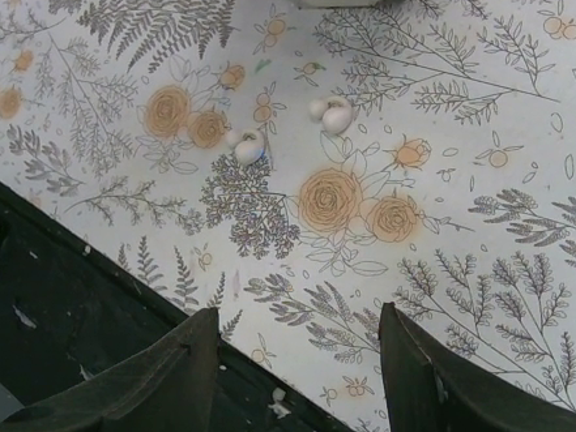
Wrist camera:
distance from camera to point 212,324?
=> 13.5 centimetres
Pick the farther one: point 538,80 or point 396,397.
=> Point 538,80
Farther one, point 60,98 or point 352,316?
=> Point 60,98
